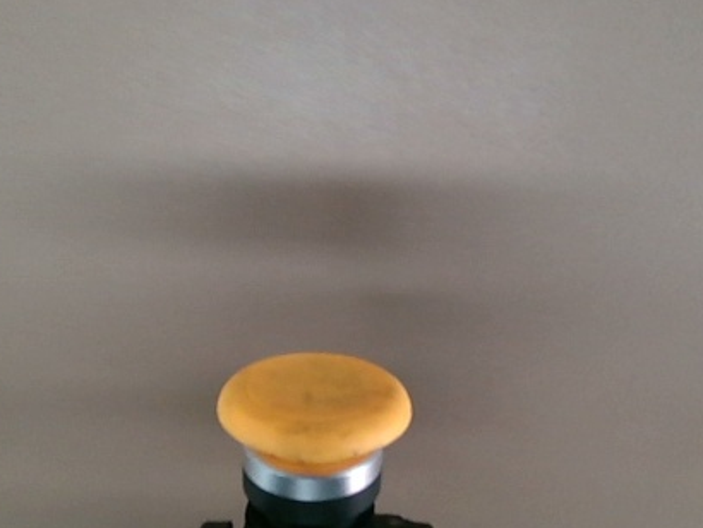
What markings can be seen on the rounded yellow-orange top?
Faint dark smudges
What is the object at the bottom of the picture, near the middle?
A mushroom-shaped push button
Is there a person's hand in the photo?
No
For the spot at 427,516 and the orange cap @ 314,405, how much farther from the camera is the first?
18.8 cm.
